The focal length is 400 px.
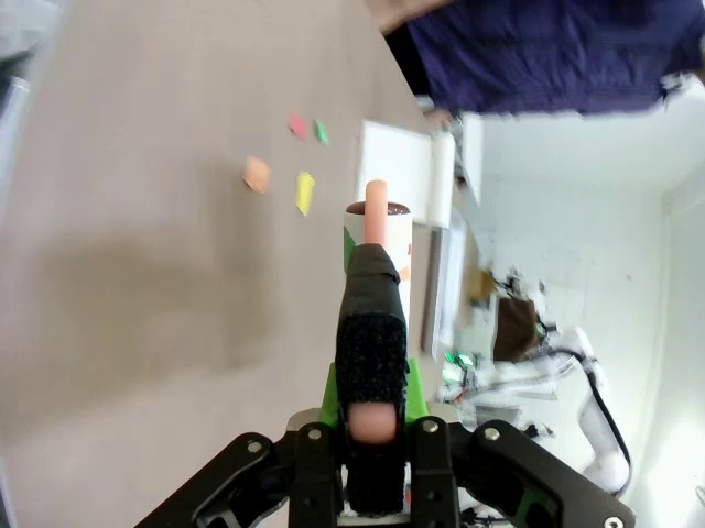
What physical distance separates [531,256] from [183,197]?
14.423 feet

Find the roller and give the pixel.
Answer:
(380, 237)

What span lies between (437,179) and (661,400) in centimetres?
406.9

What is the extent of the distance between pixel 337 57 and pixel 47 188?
0.999ft

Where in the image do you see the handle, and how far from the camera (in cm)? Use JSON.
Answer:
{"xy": [371, 330], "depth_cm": 10.1}

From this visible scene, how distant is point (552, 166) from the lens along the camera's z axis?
3651 mm

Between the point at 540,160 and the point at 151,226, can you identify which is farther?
the point at 540,160

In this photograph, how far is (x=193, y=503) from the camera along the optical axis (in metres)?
0.077

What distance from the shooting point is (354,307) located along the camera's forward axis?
0.106 m

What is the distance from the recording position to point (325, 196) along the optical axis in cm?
35.7

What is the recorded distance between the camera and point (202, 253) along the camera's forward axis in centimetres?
22.1

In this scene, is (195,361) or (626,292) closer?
(195,361)

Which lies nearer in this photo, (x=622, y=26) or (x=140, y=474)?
(x=140, y=474)

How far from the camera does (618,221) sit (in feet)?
11.975

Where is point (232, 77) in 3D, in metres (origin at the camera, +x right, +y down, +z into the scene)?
(-0.081, -0.131, 0.220)

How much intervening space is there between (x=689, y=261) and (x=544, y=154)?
1.749 m

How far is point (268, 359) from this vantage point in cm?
29.7

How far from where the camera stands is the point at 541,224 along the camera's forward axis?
4.075 meters

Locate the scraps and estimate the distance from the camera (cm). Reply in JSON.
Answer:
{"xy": [304, 193], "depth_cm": 32.4}

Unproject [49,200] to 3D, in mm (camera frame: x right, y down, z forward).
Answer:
(-128, -35, 127)
